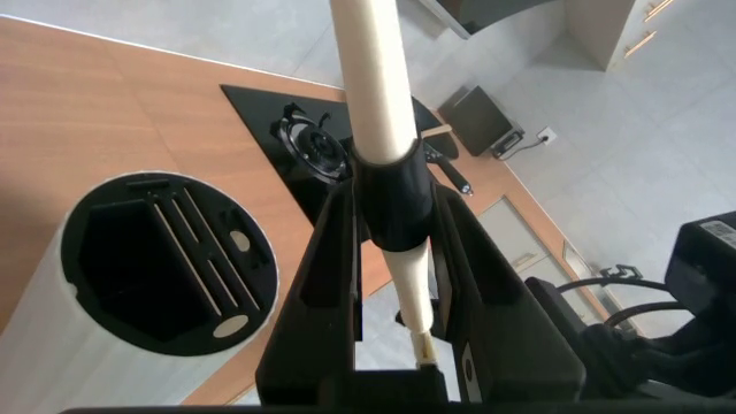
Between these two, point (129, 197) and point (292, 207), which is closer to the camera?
point (129, 197)

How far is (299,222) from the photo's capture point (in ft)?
2.242

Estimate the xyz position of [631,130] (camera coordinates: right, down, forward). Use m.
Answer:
(1.226, -0.380, 1.673)

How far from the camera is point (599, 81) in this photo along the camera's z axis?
1.707m

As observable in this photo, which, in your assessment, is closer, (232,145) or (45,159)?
(45,159)

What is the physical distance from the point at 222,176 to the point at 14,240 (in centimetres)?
29.2

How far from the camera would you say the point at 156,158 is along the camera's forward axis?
53.9cm

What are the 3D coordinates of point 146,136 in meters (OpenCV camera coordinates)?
(-0.326, -0.115, 0.550)

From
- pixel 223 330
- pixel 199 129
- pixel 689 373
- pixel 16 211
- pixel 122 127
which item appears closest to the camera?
pixel 689 373

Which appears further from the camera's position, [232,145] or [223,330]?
[232,145]

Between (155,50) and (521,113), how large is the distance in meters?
1.691

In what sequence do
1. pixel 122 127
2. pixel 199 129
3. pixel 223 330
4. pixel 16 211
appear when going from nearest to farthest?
pixel 223 330, pixel 16 211, pixel 122 127, pixel 199 129

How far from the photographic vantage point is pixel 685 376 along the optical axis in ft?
0.514

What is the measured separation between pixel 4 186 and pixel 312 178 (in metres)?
0.494

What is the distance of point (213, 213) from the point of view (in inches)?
11.01

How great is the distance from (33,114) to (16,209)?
146mm

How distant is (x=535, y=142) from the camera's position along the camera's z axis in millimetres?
1872

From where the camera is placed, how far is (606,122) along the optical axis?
1720 millimetres

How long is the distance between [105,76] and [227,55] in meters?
0.309

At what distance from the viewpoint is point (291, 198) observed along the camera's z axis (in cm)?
71.1

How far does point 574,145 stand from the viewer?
180.7 centimetres

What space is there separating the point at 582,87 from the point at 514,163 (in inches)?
18.46

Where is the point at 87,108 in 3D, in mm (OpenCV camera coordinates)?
(-380, -144, 503)
